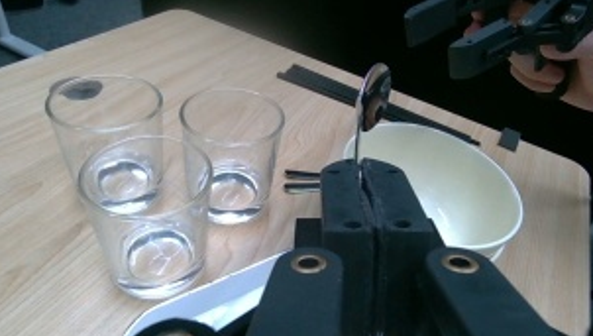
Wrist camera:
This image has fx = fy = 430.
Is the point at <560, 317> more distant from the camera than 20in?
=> No.
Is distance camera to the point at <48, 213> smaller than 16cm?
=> No.
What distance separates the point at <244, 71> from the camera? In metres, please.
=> That's 0.525m.
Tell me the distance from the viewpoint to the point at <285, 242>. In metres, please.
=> About 0.331m.
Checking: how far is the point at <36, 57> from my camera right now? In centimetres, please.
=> It's about 48.4cm away.
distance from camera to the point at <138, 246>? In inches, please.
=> It's 9.5in away.
